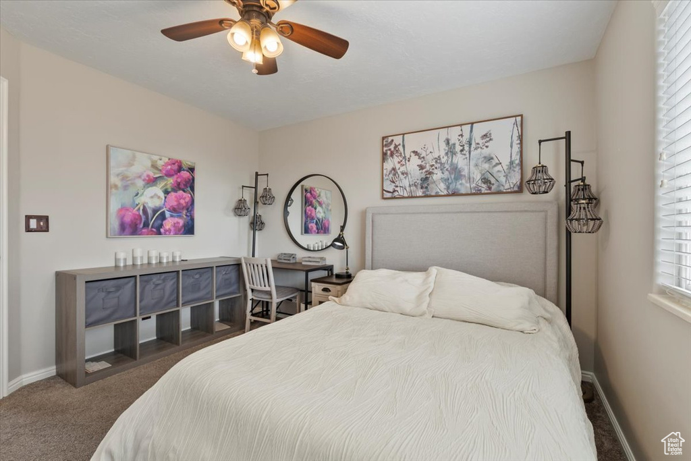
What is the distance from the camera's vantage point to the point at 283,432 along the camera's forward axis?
1.01 metres

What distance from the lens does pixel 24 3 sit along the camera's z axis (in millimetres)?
1959

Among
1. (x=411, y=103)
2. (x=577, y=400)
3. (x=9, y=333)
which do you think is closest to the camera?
(x=577, y=400)

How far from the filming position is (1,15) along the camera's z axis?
2.07 metres

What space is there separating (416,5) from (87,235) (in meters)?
3.10

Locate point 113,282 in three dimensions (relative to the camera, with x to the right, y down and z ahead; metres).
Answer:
(-1.87, 0.42, 2.58)

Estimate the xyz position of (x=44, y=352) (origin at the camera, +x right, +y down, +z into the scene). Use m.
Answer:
(-2.36, 0.96, 2.51)

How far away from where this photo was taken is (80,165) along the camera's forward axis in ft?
8.87

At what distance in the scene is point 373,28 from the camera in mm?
2133

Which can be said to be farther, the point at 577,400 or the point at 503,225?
the point at 503,225

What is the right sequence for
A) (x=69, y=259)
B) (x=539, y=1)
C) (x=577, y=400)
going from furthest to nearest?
(x=69, y=259), (x=539, y=1), (x=577, y=400)

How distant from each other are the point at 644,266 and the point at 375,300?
1.56m

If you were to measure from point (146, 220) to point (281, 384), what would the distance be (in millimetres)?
2673

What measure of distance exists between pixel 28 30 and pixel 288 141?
7.87 ft

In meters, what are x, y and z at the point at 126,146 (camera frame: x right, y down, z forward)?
(-2.07, -0.80, 3.03)

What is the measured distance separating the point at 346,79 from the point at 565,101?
1809mm

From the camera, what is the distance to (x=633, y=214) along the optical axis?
5.30 feet

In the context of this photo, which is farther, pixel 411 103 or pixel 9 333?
pixel 411 103

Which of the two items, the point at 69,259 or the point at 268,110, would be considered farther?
the point at 268,110

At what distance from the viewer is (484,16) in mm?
2004

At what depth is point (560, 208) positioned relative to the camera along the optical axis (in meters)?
2.54

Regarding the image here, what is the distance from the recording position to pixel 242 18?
1714 mm

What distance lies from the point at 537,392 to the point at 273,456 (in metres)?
0.95
